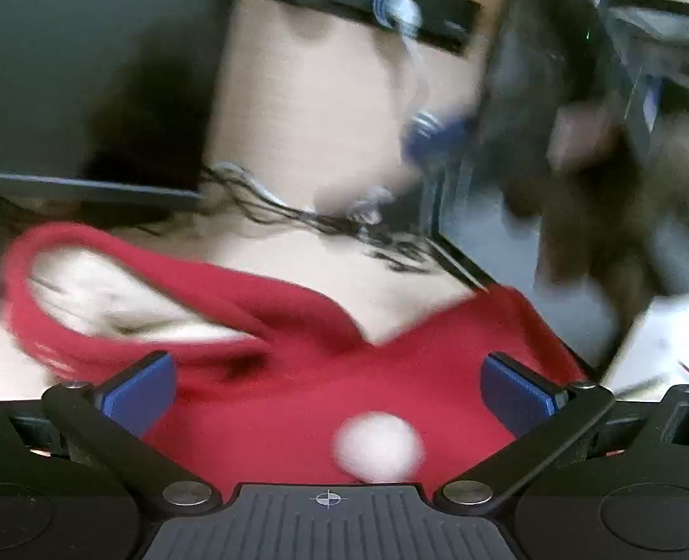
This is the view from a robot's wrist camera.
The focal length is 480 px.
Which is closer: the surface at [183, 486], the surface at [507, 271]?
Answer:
the surface at [183, 486]
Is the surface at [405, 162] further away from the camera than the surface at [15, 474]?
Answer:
yes
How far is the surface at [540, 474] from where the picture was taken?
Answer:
about 67 millimetres
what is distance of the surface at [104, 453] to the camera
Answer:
about 67 millimetres
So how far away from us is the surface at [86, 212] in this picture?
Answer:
about 425 millimetres
